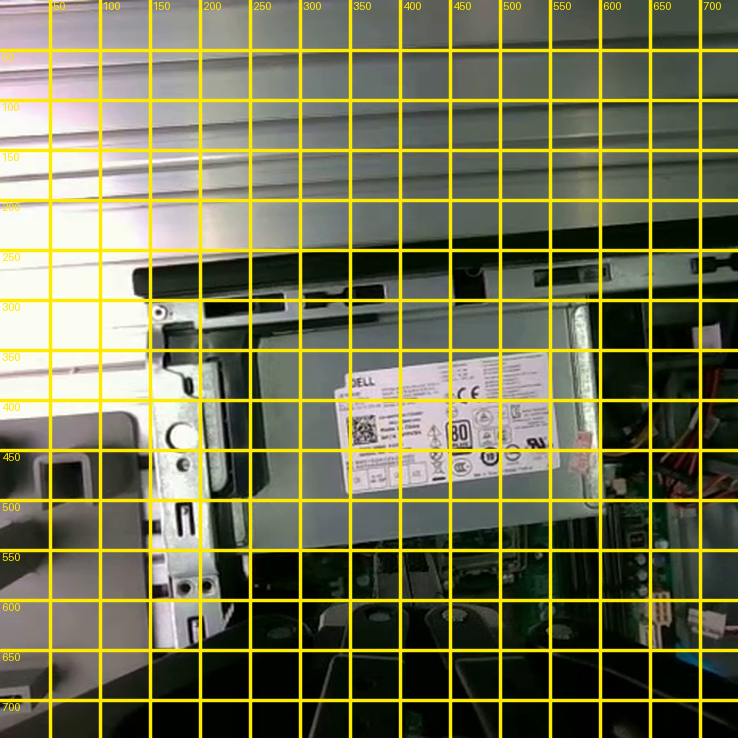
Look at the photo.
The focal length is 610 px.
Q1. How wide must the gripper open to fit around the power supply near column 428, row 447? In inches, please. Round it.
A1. Something like 3 inches.

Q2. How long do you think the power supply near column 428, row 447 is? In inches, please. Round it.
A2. I'd say 5 inches.

